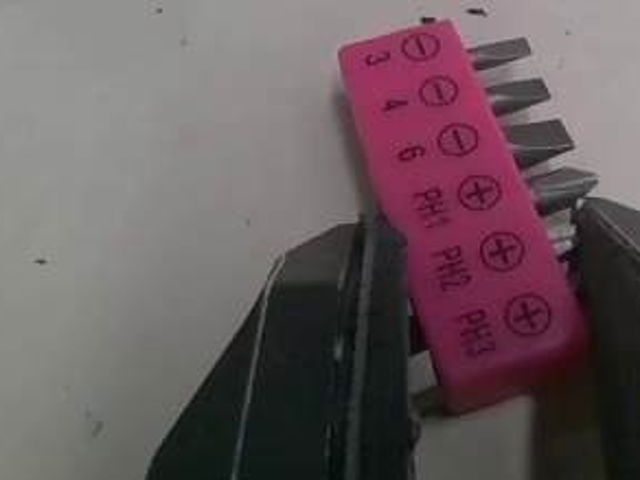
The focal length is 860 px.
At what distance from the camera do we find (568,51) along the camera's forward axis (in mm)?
130

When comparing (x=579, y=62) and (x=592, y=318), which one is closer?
(x=592, y=318)

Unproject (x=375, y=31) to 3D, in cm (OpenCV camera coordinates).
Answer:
(0.9, -3.4, 13.7)

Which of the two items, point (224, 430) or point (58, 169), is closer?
point (224, 430)

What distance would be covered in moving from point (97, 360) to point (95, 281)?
1.1cm

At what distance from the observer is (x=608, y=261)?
0.271 ft

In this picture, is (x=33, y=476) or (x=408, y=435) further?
(x=33, y=476)

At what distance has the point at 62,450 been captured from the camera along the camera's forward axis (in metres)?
0.11

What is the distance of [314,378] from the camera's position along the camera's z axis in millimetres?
68

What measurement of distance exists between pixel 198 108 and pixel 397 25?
1.36 inches

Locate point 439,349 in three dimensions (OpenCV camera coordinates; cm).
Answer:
(1.2, 1.1, 9.1)

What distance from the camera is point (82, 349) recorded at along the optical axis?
4.58 inches

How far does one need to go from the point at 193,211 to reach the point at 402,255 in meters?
0.05

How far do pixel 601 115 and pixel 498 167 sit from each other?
3.4 cm

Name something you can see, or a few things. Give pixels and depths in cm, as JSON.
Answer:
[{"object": "pink bit holder", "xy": [439, 165], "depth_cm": 10.0}]

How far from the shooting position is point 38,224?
0.13m

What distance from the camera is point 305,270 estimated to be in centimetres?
8.0

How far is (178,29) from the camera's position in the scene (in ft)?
0.47
